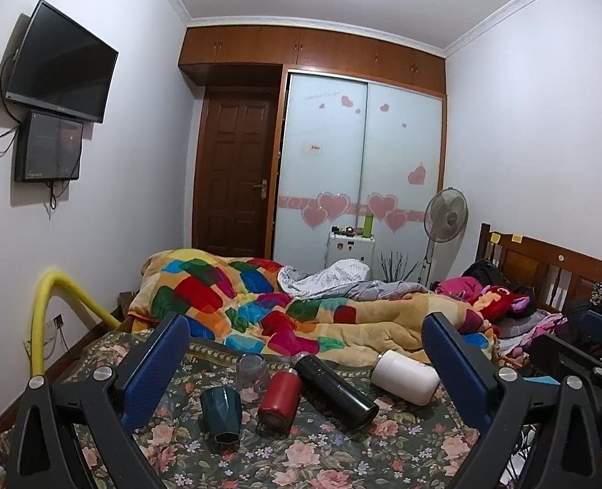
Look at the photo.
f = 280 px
Operator: Which is nearer to us in this shot, the white cup at column 405, row 376 or the floral cloth at column 305, row 464?
Robot: The floral cloth is the nearer one.
Operator: Which object has the greater depth, the dark green faceted cup at column 220, row 412 or the black flask at column 333, row 390?
Robot: That would be the black flask.
Operator: depth from camera for the red bottle at column 279, row 400
[cm]
Robot: Maybe 42.4 centimetres.
Operator: In this picture, how far from the camera is the spot at column 87, row 260 (cm)?
Robot: Approximately 127.1 centimetres.
Operator: So how far away from us is the spot at column 240, row 305 in this picture (cm)?
Robot: Roughly 105.8 centimetres.
Operator: How far away does the spot at column 369, row 335 sit from the point where this was shot (cm)?
Robot: 86.9 centimetres, roughly.
